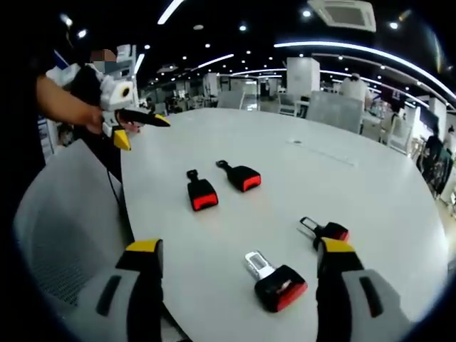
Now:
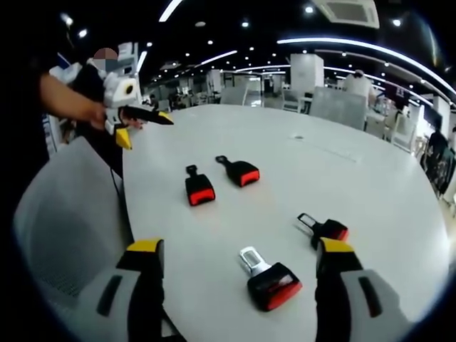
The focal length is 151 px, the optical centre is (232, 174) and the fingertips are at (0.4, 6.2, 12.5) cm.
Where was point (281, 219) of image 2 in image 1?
[283, 223]
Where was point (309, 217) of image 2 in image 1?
[311, 221]
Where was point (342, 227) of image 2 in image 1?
[343, 230]
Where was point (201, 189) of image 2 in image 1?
[204, 194]
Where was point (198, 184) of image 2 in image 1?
[200, 189]
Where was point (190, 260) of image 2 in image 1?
[195, 265]
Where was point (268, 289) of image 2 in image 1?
[275, 291]
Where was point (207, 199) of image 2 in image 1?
[210, 204]
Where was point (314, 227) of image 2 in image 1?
[316, 230]
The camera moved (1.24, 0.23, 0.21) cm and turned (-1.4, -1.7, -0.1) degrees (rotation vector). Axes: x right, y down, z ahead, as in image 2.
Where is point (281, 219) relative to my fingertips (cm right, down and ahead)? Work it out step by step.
Same point in image 1: (283, 223)
Lens distortion: small
Without the rotation = (283, 223) rotated by (1.4, 1.7, 0.1) degrees = (288, 220)
Parallax in x = 288 - 281 = 7 px, too small to triangulate
Depth ≈ 23.3 cm
Right of the camera ≈ 8.1 cm
Down from the camera ≈ 7.4 cm
Offset = (right, down, depth) - fingertips = (8.1, 7.4, 23.3) - (0.4, 6.2, 12.5) = (7.7, 1.2, 10.8) cm
Would closing now pinch that exact spot? no
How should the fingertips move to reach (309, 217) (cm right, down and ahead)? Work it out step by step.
Same point in image 1: (311, 221)
Lens distortion: too large to triangulate
Depth ≈ 21.8 cm
Right of the camera ≈ 12.7 cm
Down from the camera ≈ 7.1 cm
Offset = (right, down, depth) - fingertips = (12.7, 7.1, 21.8) - (0.4, 6.2, 12.5) = (12.3, 0.9, 9.3) cm
Would closing now pinch that exact spot? no
